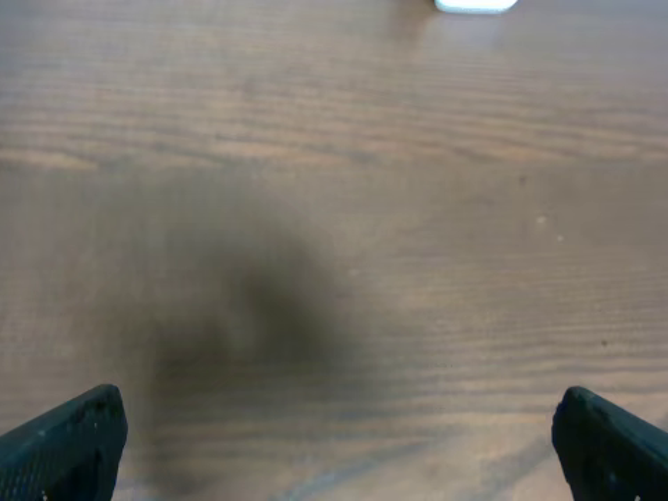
Along the viewing direction, how far away is pixel 74,148?
[a] 23.3 in
[b] 11.2 in
b
Find the distance between pixel 145,273 and the camera.
[a] 4.7 in
[b] 2.2 in
[c] 10.0 in
[d] 21.4 in
c
Pixel 273,61 is how far from pixel 327,215?
[a] 5.7 in
[b] 14.6 in
[c] 9.1 in
[d] 23.3 in
a
Estimate the distance from the camera to pixel 273,61.
[a] 28.4 in
[b] 13.9 in
b
does pixel 327,215 sit closer to the lens than pixel 479,54 does
[a] Yes
[b] No
a
Is pixel 226,280 or pixel 231,102 the nearer one?
[a] pixel 226,280
[b] pixel 231,102
a
